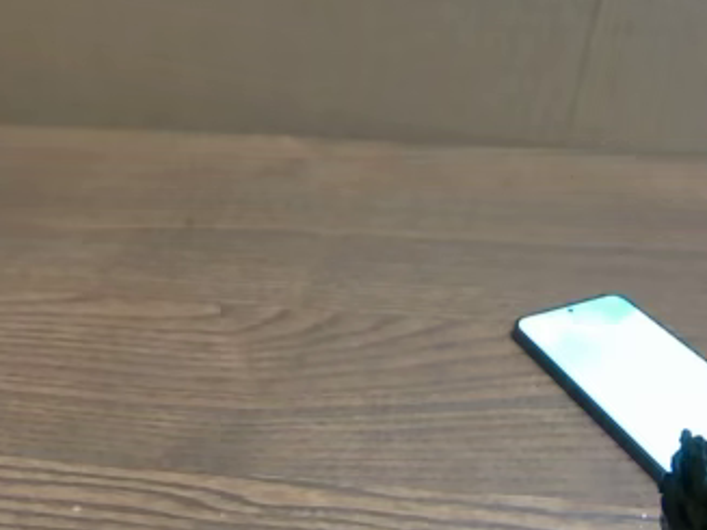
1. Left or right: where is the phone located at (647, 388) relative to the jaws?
Right
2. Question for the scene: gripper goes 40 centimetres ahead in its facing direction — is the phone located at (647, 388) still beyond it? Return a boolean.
False
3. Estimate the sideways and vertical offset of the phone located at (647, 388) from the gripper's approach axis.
Right 17.2 centimetres, down 14.4 centimetres
